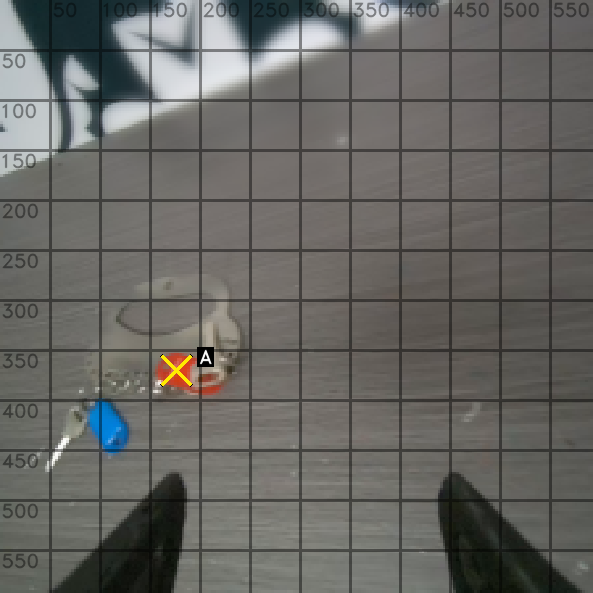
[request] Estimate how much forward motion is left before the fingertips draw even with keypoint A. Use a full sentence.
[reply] For the fingertips to be even with keypoint A, the arm must advance 0.127 metres.
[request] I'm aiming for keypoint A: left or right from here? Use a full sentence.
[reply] To grasp keypoint A, the jaws have to slide left.
